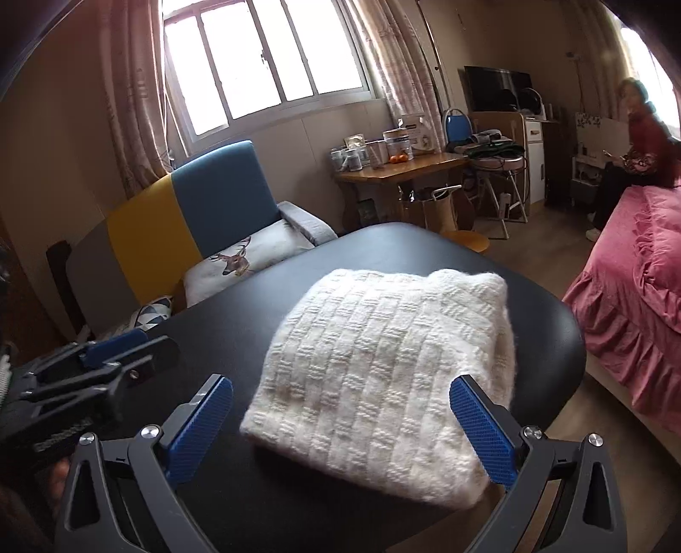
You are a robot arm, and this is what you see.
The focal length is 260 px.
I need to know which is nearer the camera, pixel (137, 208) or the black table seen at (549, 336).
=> The black table seen at (549, 336).
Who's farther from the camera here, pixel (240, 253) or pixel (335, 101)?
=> Pixel (335, 101).
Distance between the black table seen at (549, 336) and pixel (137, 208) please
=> Roughly 51.1 inches.
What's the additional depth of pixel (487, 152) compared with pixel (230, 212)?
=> Roughly 5.8 inches.
